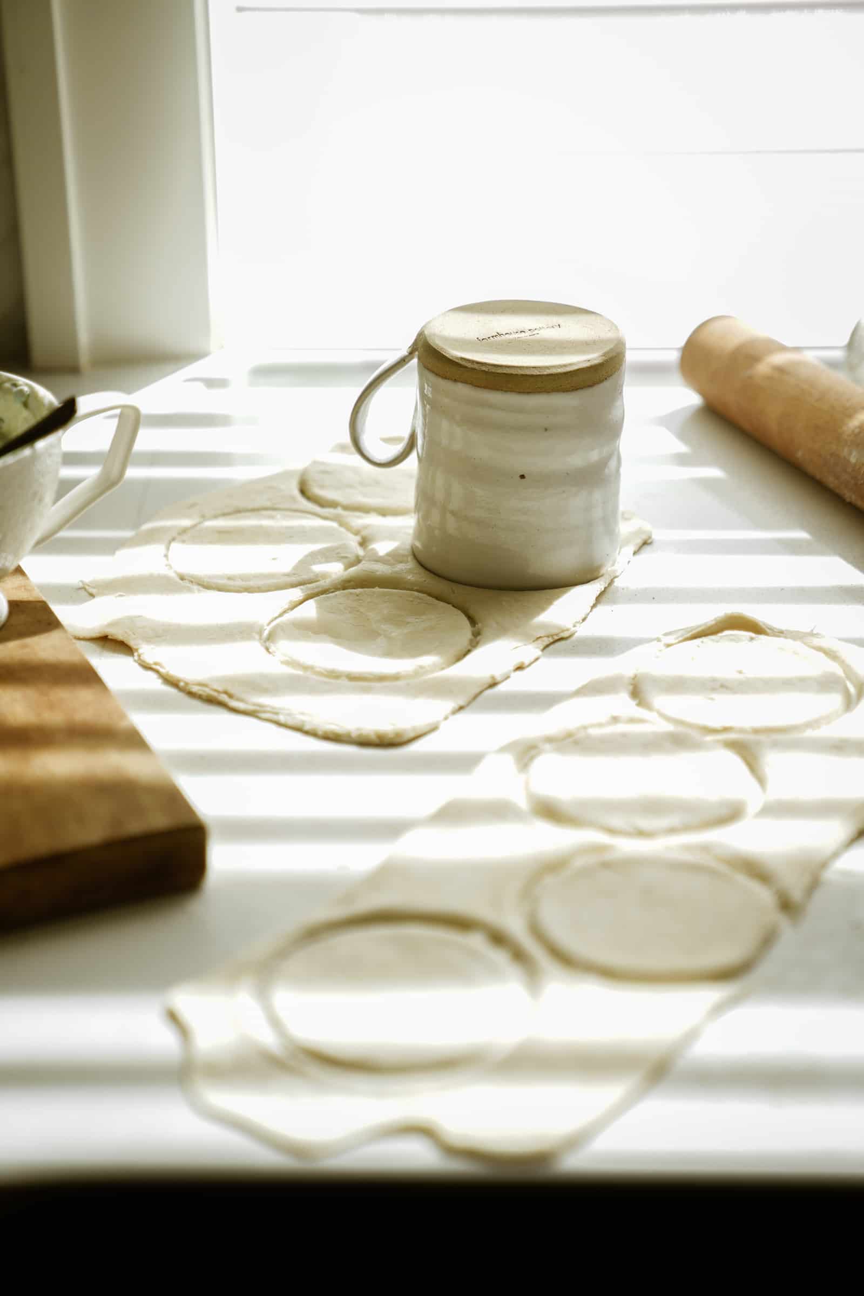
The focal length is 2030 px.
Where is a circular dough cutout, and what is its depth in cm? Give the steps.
Pixel: (400, 996)
Opposite edges: (265, 990), (530, 998)
Size in pixels = √((530 − 265)² + (998 − 990)²) = 265 px
Physical size ≈ 8.2 cm
Distance = focal length × physical size / size in pixels = 2030 × 8.2 / 265 = 62.8 cm
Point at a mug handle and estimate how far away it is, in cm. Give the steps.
Pixel: (109, 461)
Opposite edges: (40, 543), (126, 396)
Size in pixels = √((126 − 40)² + (543 − 396)²) = 170 px
Physical size ≈ 6.7 cm
Distance = focal length × physical size / size in pixels = 2030 × 6.7 / 170 = 80.0 cm
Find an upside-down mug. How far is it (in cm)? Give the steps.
Pixel: (512, 444)
Opposite edges: (507, 301), (517, 588)
Size in pixels = √((517 − 507)² + (588 − 301)²) = 287 px
Physical size ≈ 11.8 cm
Distance = focal length × physical size / size in pixels = 2030 × 11.8 / 287 = 83.5 cm
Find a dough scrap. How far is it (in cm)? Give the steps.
Pixel: (320, 560)
Opposite edges: (87, 586), (569, 633)
Size in pixels = √((569 − 87)² + (633 − 586)²) = 484 px
Physical size ≈ 19.8 cm
Distance = focal length × physical size / size in pixels = 2030 × 19.8 / 484 = 83.0 cm
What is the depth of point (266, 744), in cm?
74.8
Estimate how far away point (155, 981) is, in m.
0.641
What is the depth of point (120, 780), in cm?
69.0
